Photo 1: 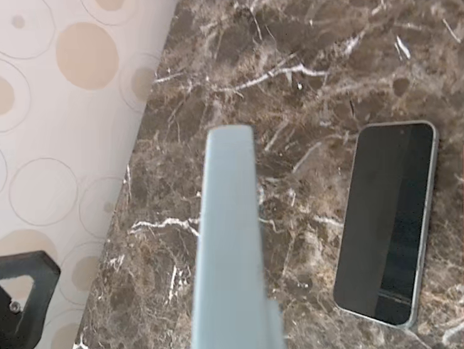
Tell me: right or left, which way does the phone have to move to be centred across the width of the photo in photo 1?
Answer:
left
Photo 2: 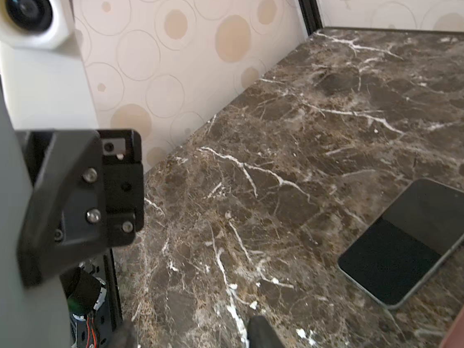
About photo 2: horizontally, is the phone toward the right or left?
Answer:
right
